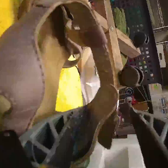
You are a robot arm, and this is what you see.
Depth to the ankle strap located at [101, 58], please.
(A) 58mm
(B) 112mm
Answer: (B) 112mm
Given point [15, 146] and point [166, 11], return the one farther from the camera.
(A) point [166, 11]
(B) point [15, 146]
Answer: (A) point [166, 11]
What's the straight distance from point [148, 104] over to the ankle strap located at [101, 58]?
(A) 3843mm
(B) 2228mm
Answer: (B) 2228mm
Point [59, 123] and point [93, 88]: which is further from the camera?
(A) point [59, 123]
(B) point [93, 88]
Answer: (B) point [93, 88]
